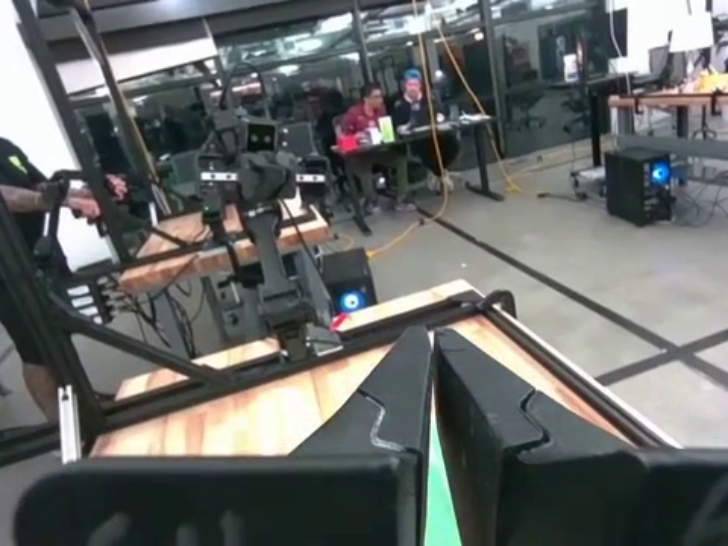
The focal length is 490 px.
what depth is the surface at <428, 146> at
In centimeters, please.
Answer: 494.4cm.
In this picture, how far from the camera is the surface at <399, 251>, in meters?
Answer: Around 4.002m.
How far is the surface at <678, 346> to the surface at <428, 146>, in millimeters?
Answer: Around 3359mm.
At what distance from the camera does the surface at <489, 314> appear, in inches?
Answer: Maybe 37.4in.
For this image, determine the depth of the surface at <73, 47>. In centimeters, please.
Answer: It's 353.4cm away.
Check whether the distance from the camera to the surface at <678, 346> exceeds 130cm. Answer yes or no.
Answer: yes
